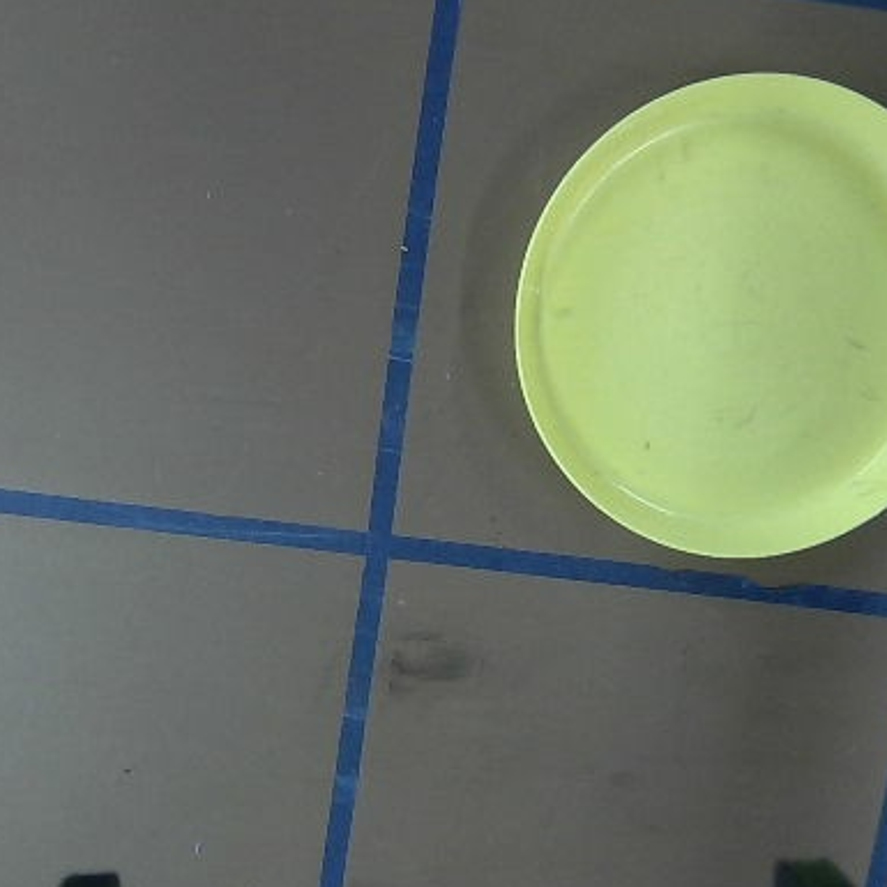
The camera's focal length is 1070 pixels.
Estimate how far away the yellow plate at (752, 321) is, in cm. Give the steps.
Actual size ≈ 18.9 cm
Opposite edges: (752, 74), (752, 556)
Apparent size = 556 - 74 = 482 px
Distance = focal length * actual size / apparent size = 1070 * 18.9 / 482 = 42.0 cm
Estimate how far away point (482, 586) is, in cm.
45.0
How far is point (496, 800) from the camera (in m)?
0.465
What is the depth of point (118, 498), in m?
0.440
